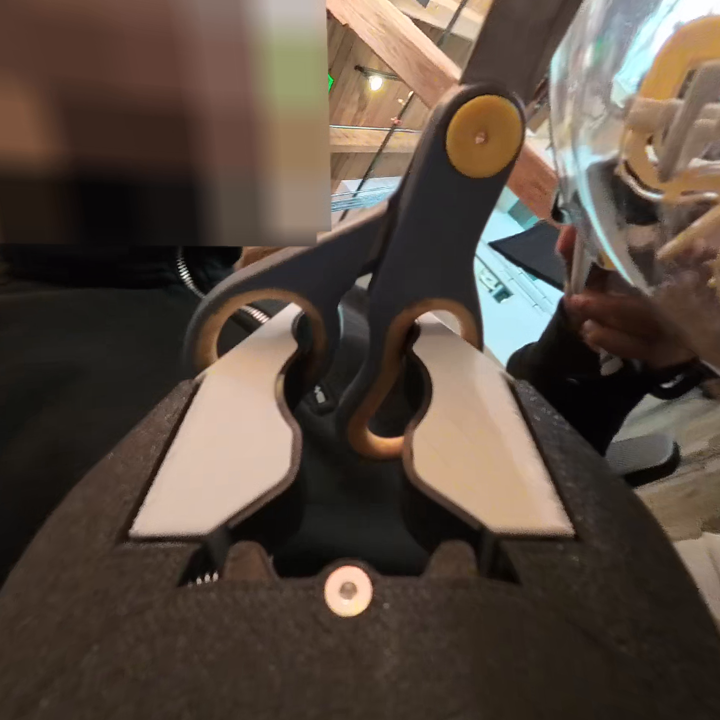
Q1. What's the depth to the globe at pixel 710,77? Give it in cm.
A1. 10.1 cm

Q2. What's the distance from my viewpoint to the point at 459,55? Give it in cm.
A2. 402.0 cm

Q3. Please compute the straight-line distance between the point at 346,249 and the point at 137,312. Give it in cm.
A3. 24.8 cm

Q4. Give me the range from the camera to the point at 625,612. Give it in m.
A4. 0.056 m

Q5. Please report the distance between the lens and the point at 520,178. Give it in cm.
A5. 175.7 cm

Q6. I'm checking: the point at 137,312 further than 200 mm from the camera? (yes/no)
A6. yes

